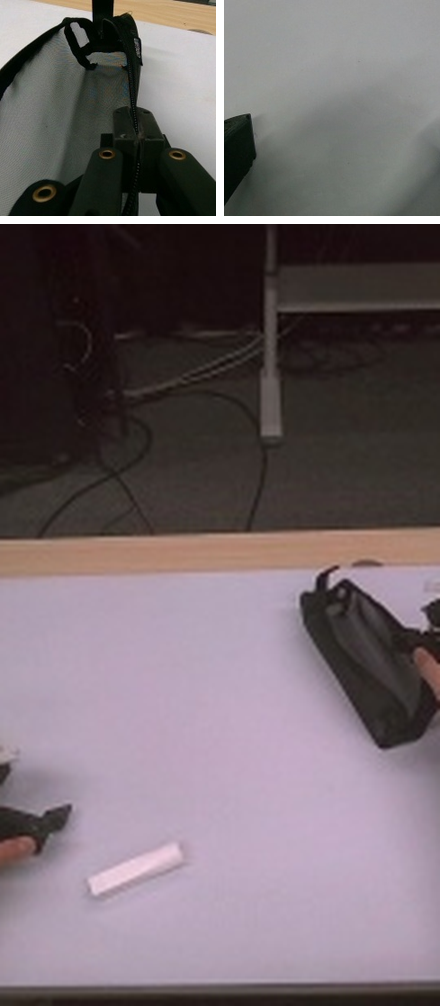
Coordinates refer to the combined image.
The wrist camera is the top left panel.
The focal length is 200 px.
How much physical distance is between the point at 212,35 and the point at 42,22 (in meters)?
0.222

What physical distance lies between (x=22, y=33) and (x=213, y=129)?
262mm

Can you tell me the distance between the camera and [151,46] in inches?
8.67

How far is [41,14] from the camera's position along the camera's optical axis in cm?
29.1

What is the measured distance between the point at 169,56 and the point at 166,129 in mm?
87

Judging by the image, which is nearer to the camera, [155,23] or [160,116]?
[160,116]

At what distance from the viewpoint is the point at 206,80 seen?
185mm

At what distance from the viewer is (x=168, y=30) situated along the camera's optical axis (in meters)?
0.231

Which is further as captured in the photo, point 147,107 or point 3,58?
point 3,58

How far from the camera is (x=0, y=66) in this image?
0.238m

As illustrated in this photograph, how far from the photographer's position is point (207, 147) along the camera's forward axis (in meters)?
0.151

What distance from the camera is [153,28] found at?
0.776 feet

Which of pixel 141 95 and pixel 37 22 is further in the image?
pixel 37 22

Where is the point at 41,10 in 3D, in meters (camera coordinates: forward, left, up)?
(0.297, 0.101, 0.148)

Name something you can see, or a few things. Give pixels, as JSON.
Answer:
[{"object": "mesh panel", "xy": [51, 135]}]

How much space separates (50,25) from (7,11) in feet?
0.314

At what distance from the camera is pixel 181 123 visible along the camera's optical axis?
0.542 ft

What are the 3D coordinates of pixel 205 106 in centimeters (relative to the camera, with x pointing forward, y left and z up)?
(17.0, -8.6, 0.1)
